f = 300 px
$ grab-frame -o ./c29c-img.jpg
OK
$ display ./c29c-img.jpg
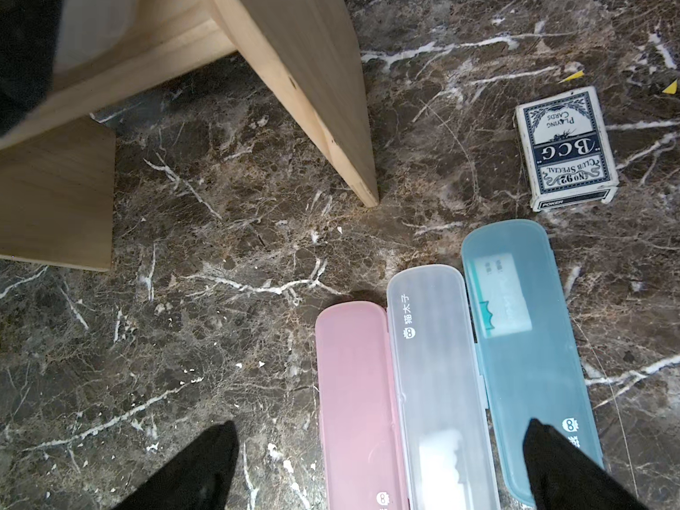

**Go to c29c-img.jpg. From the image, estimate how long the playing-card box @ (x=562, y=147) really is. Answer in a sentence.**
The true length of the playing-card box @ (x=562, y=147), not its pixel size, is 9.5 centimeters.

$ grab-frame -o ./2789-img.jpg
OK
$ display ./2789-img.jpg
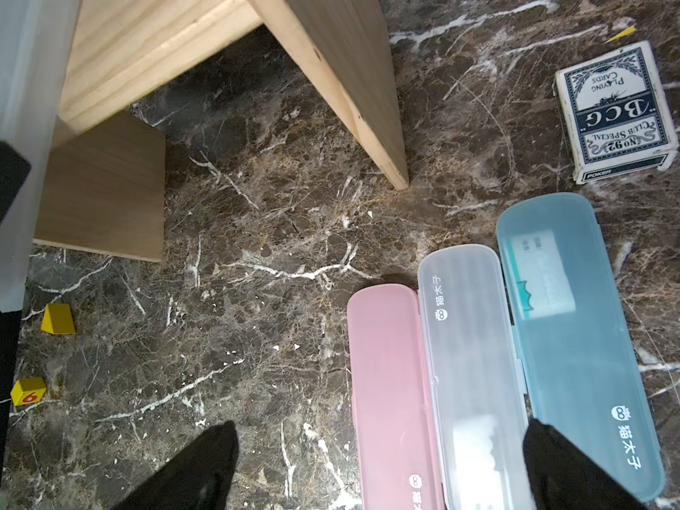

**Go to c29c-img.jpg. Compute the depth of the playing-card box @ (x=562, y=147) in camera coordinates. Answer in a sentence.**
The camera is separated from the playing-card box @ (x=562, y=147) by 26.6 centimeters.

